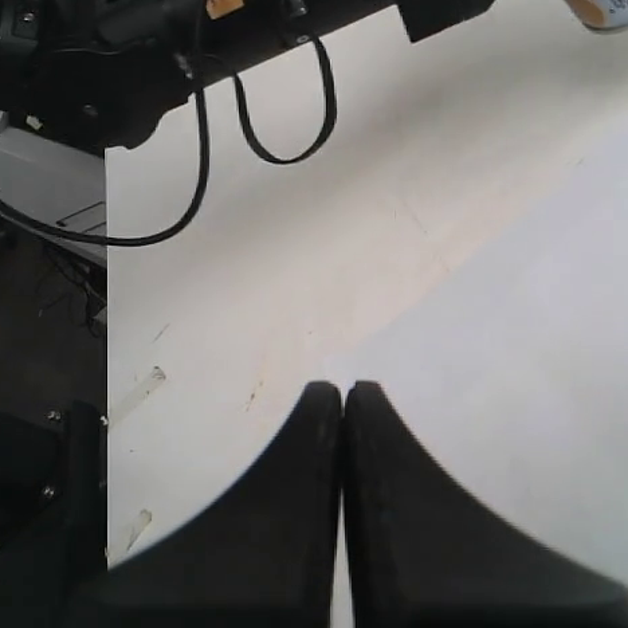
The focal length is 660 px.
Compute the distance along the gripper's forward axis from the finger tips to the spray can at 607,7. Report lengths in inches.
8.8 inches.
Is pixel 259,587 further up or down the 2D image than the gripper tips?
Down.
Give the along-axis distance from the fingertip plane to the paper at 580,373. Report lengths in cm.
15.1 centimetres.
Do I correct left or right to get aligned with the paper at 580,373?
Right.
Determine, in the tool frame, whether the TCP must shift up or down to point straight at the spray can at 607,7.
Up.
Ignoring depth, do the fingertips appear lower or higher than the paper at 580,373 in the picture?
Lower.
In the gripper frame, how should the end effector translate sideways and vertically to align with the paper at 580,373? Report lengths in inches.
Right by 4.2 inches, down by 2.5 inches.
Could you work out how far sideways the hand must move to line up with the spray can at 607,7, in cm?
Right by 12.5 centimetres.
